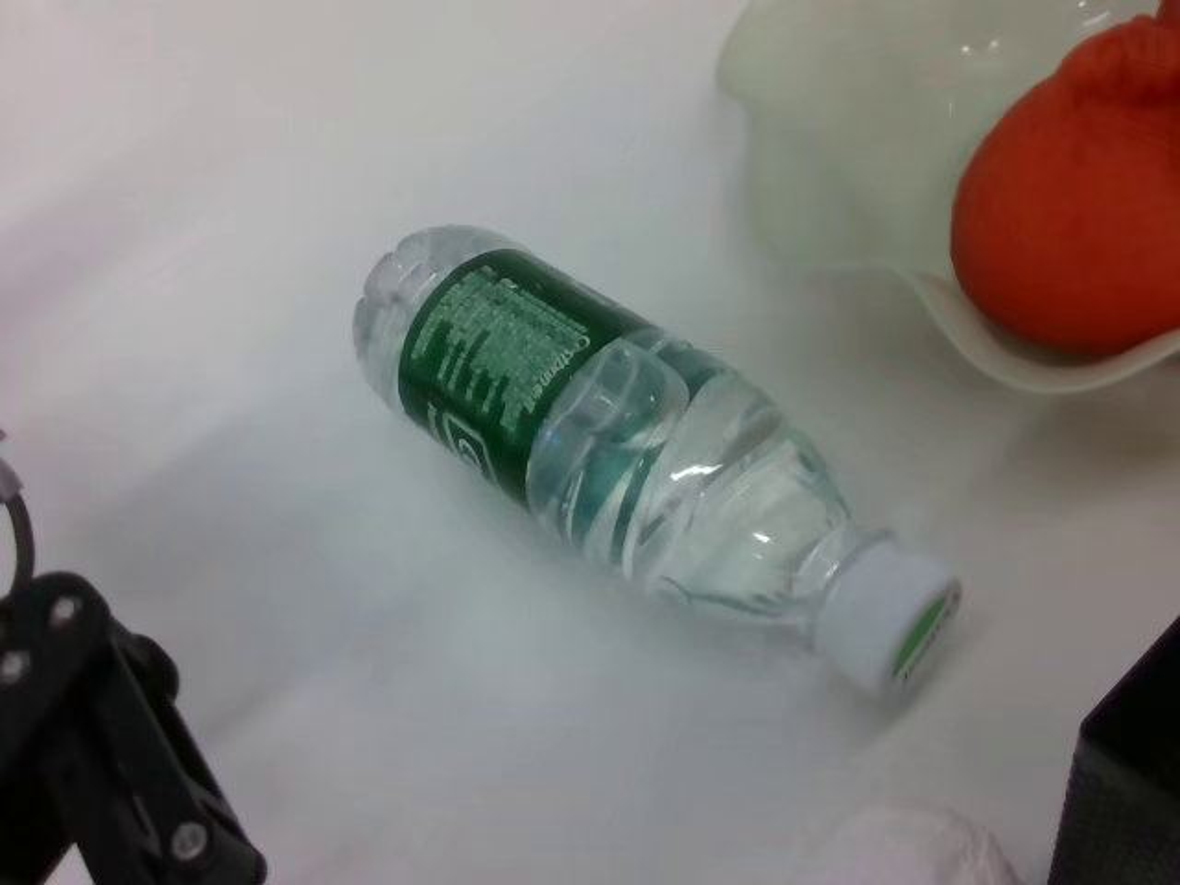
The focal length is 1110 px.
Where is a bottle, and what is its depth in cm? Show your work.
Position in the image: (640, 450)
Edge pixels: (595, 564), (712, 359)
Apparent size = √((712 − 595)² + (564 − 359)²) = 236 px
True size ≈ 5.7 cm
Distance from the camera = focal length × true size ÷ apparent size = 1110 × 5.7 ÷ 236 = 26.8 cm
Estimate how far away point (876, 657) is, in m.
0.23
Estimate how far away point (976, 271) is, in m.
0.28
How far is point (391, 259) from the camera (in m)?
0.31
